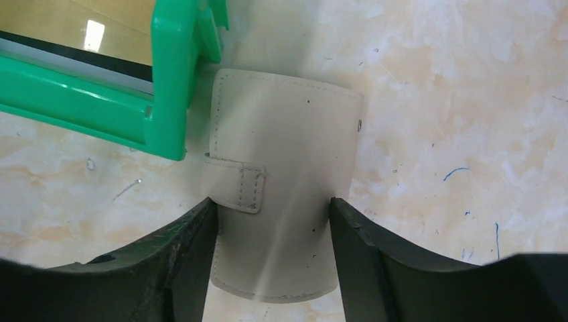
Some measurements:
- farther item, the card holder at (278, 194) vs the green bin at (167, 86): The card holder.
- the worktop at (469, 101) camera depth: 6.9 in.
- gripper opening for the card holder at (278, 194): 2.7 in.
